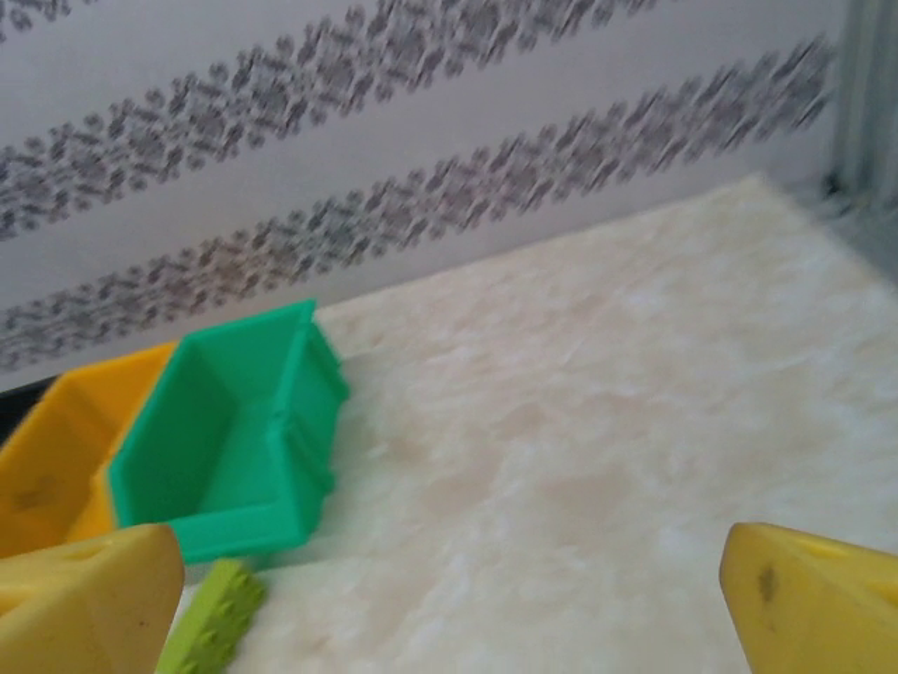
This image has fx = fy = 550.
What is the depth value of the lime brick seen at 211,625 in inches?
11.7 inches from the camera.
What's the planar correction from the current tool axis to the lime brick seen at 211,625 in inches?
Translate 5.1 inches to the left and 7.7 inches down.
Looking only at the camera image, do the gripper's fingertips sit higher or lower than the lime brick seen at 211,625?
The gripper's fingertips are higher in the camera image.
